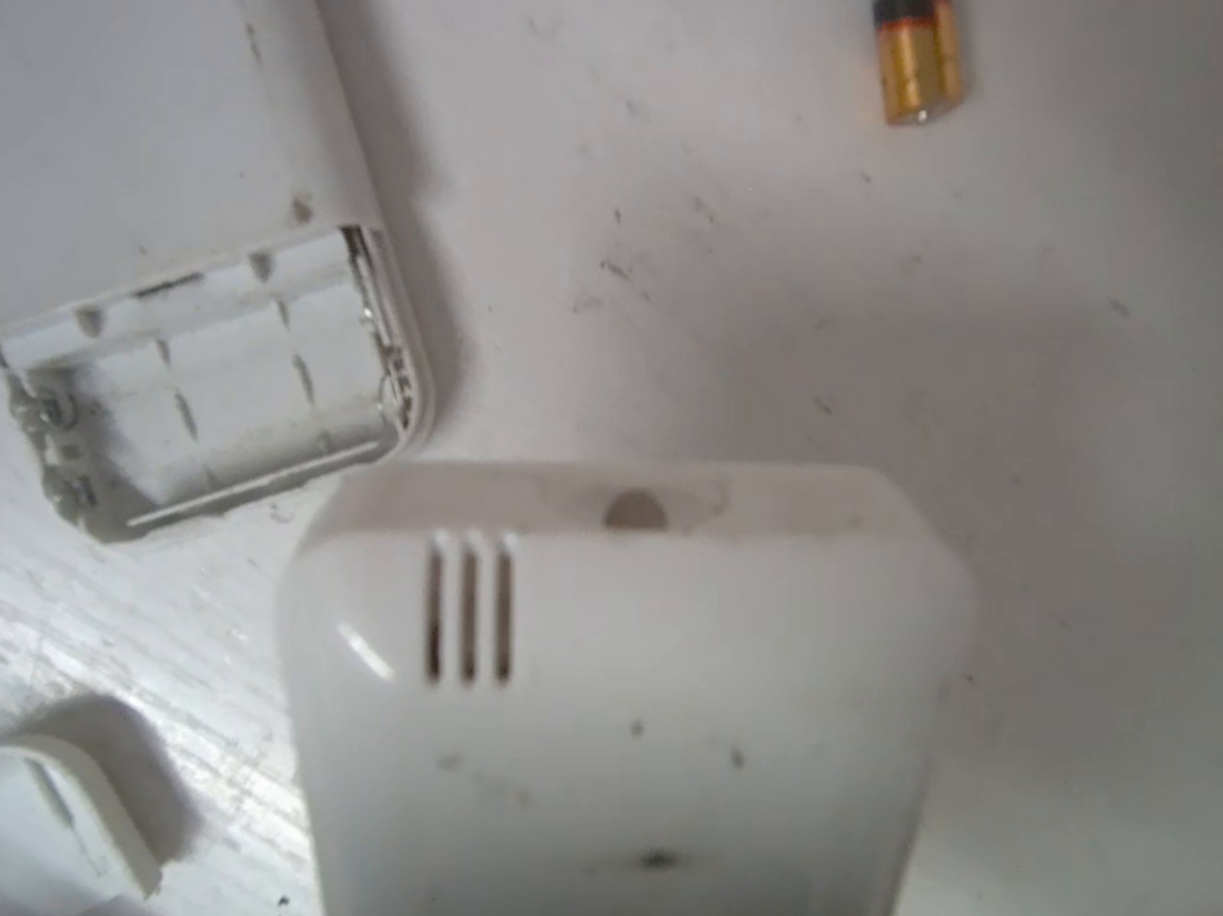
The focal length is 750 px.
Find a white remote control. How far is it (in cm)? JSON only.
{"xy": [618, 777], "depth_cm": 5.7}
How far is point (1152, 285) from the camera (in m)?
0.118
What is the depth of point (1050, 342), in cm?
11.8
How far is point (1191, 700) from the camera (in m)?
0.129
